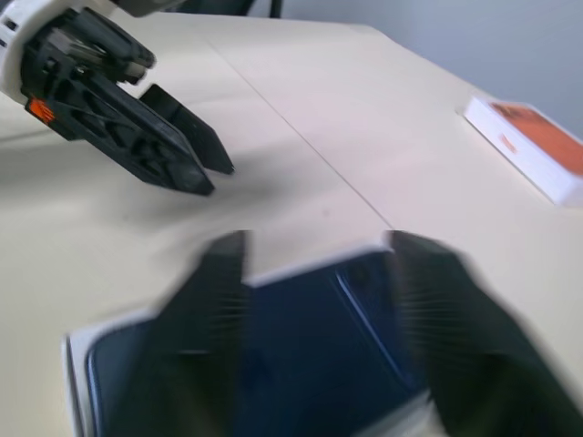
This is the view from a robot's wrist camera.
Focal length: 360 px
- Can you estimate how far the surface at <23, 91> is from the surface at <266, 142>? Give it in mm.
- about 185mm
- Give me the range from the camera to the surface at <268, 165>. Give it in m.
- about 0.291m
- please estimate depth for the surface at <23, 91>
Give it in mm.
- about 164mm
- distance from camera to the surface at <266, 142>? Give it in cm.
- about 31.7cm
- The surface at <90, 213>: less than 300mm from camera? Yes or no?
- yes
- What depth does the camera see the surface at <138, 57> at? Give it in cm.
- about 17.4cm
